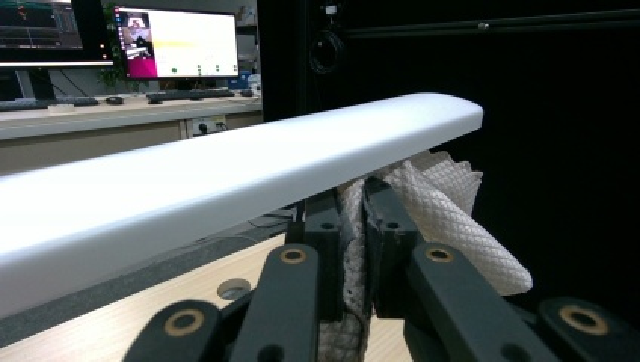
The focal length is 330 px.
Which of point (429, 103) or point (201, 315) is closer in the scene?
point (201, 315)

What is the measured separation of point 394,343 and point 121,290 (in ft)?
4.730

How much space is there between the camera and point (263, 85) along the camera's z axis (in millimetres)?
1470

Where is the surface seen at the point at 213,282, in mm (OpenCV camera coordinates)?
(-165, 157, 509)

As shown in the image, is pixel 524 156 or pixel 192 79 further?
pixel 192 79

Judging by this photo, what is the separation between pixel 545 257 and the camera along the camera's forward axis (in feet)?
3.410

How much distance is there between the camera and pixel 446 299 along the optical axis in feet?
0.188

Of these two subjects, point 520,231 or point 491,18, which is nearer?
point 491,18

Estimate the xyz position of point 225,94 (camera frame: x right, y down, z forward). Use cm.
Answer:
(-51.9, -48.5, 180.8)

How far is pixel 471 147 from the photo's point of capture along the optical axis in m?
1.106

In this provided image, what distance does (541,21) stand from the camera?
0.862 m

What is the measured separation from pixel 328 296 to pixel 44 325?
166.3cm

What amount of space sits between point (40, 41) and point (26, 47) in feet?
0.193

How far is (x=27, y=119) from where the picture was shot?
120.0 centimetres

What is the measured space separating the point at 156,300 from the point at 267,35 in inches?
47.85

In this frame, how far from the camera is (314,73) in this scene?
57.42 inches

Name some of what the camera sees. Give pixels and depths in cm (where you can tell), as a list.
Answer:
- bar (227, 174)
- cloth (446, 219): 12.0 cm

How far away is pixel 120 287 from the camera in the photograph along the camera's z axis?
1.456 metres
